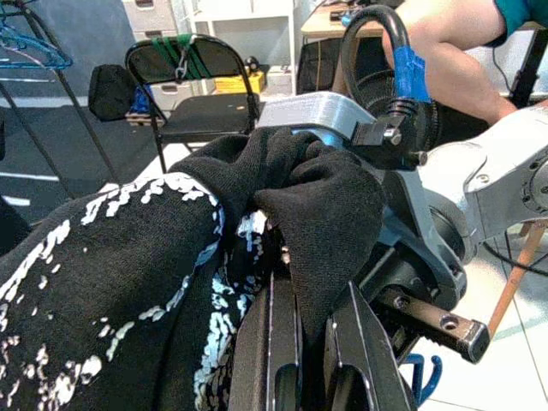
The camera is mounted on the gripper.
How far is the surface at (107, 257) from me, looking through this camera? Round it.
Approx. 7 cm
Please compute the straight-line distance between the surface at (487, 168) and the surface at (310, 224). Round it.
Approx. 19 cm
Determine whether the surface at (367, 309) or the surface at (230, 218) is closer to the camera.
The surface at (367, 309)
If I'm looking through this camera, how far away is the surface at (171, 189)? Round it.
Approx. 9 cm
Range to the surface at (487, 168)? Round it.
Approx. 22 cm
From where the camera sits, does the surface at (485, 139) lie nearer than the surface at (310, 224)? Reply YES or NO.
NO
